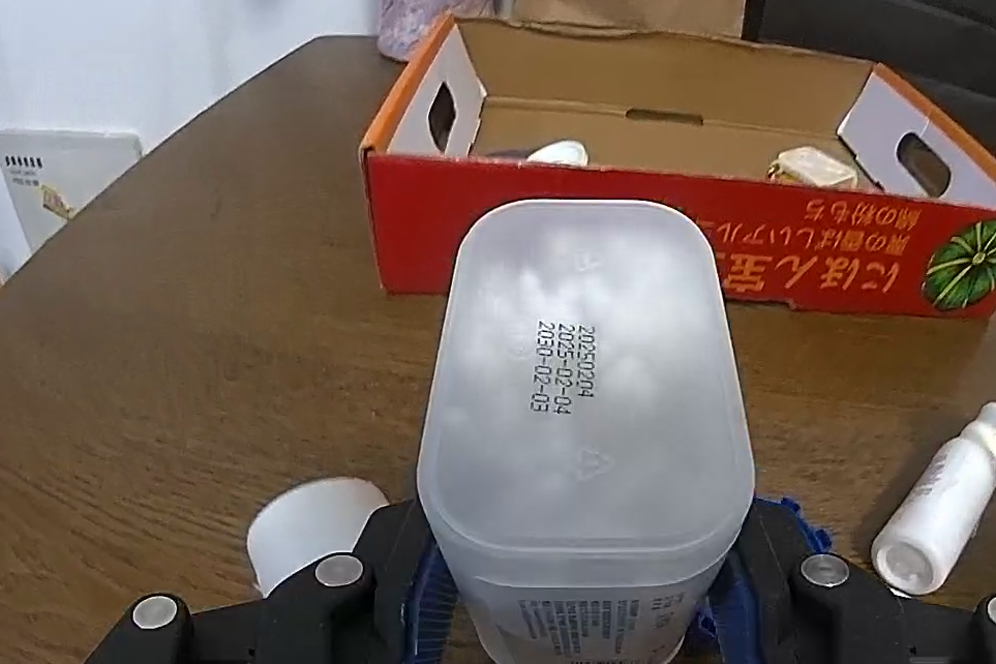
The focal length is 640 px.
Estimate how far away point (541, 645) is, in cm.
8.5
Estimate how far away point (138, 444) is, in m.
0.19
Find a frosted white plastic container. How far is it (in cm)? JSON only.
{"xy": [580, 394], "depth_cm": 7.6}
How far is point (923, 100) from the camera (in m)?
0.37
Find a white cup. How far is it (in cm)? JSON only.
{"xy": [311, 529], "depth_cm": 13.4}
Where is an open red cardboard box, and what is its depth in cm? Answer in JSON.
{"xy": [826, 245], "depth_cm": 26.3}
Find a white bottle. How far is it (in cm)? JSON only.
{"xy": [947, 508], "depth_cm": 17.1}
